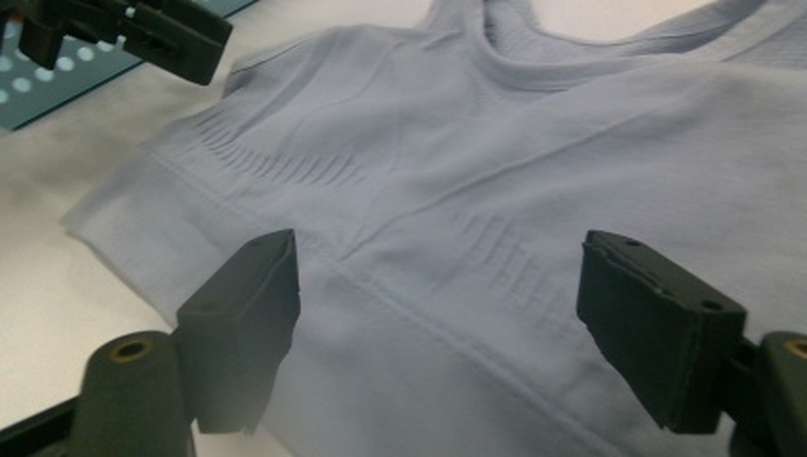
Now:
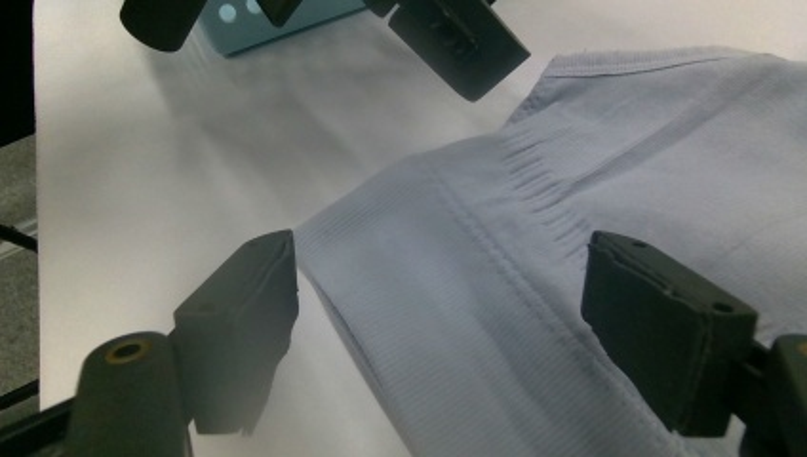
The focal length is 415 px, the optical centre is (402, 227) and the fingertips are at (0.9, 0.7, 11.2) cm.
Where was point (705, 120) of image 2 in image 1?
[315, 71]
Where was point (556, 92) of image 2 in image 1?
[237, 82]
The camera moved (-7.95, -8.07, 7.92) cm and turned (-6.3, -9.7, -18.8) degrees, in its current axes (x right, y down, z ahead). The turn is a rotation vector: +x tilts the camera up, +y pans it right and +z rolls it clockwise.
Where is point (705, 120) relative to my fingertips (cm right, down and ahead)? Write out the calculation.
Match in image 1: (315, 71)
Lens distortion: small
With the camera's turn undone = (315, 71) rotated by (6.3, 9.7, 18.8) degrees = (447, 10)
Disparity in x = 447 - 705 = -258 px
Pixels from centre = 447 - 402 = 45 px
Depth = (focal length * move right - pixels from centre * move ahead) / disparity = (415 * (-7.95) - 45 * 7.92) / (-258) = (-3299.25 - 356.4) / (-258) = -3655.65 / (-258) = 14.2 cm
Right of the camera = (x - centre x) * depth / focal length = (705 - 402) * 14.2 / 415 = 10.4 cm
Down from the camera = (y - centre y) * depth / focal length = (120 - 227) * 14.2 / 415 = -3.7 cm
Offset = (right, down, depth) - fingertips = (10.4, -3.7, 14.2) - (0.9, 0.7, 11.2) = (9.5, -4.4, 3.0) cm
If I closed now, would that point be between the fingertips? no
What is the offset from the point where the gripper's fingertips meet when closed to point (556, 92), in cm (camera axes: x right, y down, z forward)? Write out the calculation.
Match in image 1: (237, 82)
Lens distortion: small
With the camera's turn undone = (237, 82) rotated by (6.3, 9.7, 18.8) degrees = (369, 1)
Disparity in x = 369 - 556 = -187 px
Pixels from centre = 369 - 402 = -33 px
Depth = (focal length * move right - pixels from centre * move ahead) / disparity = (415 * (-7.95) - (-33) * 7.92) / (-187) = (-3299.25 - (-261.36)) / (-187) = -3037.89 / (-187) = 16.2 cm
Right of the camera = (x - centre x) * depth / focal length = (556 - 402) * 16.2 / 415 = 6.0 cm
Down from the camera = (y - centre y) * depth / focal length = (92 - 227) * 16.2 / 415 = -5.3 cm
Offset = (right, down, depth) - fingertips = (6.0, -5.3, 16.2) - (0.9, 0.7, 11.2) = (5.1, -6.0, 5.0) cm
If I closed now, would that point be between the fingertips? no
